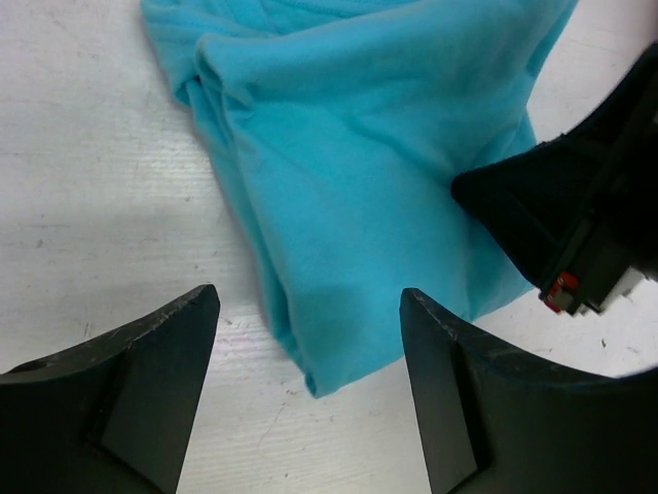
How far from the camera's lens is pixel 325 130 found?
19.5cm

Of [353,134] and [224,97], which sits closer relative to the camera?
[224,97]

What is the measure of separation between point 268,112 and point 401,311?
0.11m

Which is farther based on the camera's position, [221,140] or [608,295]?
[221,140]

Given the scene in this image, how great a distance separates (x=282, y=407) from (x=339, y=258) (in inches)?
3.88

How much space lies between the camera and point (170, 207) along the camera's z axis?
199 millimetres

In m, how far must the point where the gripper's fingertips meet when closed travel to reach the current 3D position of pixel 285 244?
0.04

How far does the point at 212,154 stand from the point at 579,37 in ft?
0.92

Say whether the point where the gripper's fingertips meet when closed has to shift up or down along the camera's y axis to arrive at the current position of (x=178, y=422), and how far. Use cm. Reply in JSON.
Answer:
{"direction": "down", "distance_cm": 3.2}

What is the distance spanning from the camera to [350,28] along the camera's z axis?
0.559 ft

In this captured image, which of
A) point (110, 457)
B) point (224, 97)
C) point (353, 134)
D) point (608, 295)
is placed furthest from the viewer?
point (353, 134)

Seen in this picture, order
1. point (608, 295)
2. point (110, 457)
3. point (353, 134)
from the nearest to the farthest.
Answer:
point (110, 457) < point (608, 295) < point (353, 134)

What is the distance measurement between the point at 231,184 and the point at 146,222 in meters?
0.04

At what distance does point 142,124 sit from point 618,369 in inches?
16.06

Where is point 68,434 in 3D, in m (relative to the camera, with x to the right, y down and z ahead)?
(-0.042, 0.030, 0.066)

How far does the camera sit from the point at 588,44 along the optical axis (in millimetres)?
294

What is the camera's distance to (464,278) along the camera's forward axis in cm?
23.3

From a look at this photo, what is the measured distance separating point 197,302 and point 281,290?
6.9 centimetres

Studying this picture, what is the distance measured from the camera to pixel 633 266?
145 millimetres

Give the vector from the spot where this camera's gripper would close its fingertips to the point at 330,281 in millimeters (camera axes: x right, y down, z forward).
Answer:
(10, -2, 40)

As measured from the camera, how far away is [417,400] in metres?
0.12

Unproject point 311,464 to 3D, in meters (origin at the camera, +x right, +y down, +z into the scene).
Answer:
(-0.006, 0.129, 0.242)

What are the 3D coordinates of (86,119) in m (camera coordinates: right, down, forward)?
(-0.107, -0.060, 0.182)

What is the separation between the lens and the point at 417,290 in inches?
5.47

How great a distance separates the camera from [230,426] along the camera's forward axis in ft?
0.73

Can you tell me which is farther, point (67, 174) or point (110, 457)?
point (67, 174)

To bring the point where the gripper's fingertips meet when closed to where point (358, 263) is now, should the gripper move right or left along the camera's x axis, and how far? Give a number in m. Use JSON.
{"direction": "right", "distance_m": 0.024}
